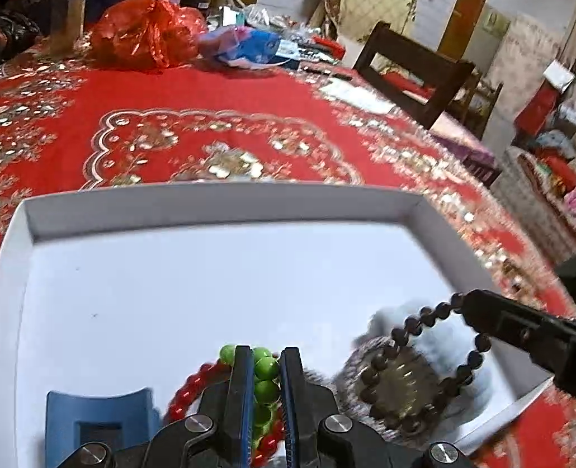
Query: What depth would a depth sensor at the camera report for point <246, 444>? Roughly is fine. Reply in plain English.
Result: Close to 7 cm.
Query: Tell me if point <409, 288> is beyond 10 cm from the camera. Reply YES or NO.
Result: YES.
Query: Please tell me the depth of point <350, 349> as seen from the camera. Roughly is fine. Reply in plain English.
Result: The depth is 20 cm.
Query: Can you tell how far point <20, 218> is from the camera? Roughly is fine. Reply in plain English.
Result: That's 17 cm.
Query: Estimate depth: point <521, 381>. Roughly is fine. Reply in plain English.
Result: Looks like 21 cm.
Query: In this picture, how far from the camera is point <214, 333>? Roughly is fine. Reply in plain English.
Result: It's about 18 cm away.
